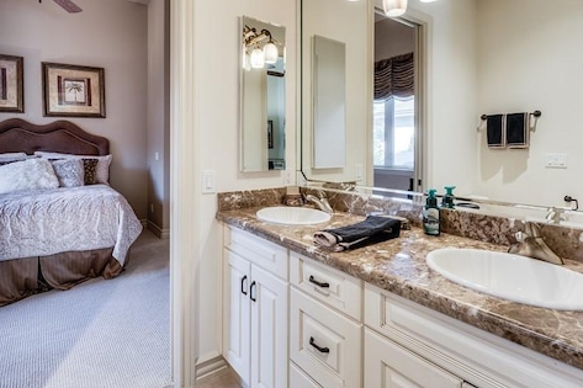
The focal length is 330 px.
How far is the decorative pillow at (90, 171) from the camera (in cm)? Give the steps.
Opposite edges: (90, 158), (90, 184)
True size ~ 32.9 cm
Apparent size = 184 - 158 = 26 px
Distance = focal length * true size / apparent size = 330 * 32.9 / 26 = 417.6 cm
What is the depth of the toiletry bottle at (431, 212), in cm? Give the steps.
Opposite edges: (431, 188), (430, 235)
True size ~ 19.4 cm
Apparent size = sqrt((431 - 430)**2 + (235 - 188)**2) = 47 px
Distance = focal length * true size / apparent size = 330 * 19.4 / 47 = 136.2 cm
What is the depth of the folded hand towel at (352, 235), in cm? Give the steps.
Opposite edges: (316, 244), (402, 221)
True size ~ 32.8 cm
Apparent size = sqrt((402 - 316)**2 + (244 - 221)**2) = 89 px
Distance = focal length * true size / apparent size = 330 * 32.8 / 89 = 121.6 cm
